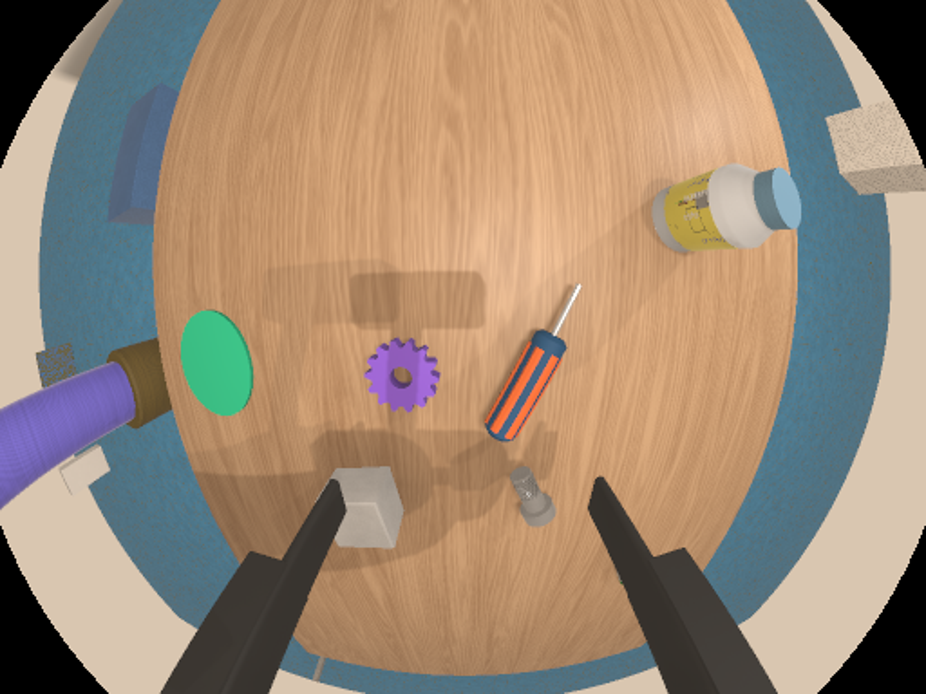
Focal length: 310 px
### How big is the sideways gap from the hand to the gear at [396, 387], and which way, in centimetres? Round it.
left: 4

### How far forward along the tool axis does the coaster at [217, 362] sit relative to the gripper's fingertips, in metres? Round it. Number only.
0.08

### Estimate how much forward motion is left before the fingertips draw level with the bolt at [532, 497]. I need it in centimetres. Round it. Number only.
6

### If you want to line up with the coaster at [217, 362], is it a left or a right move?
left

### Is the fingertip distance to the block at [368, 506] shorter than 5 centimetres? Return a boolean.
False

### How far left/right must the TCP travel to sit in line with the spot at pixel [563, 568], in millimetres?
right: 95

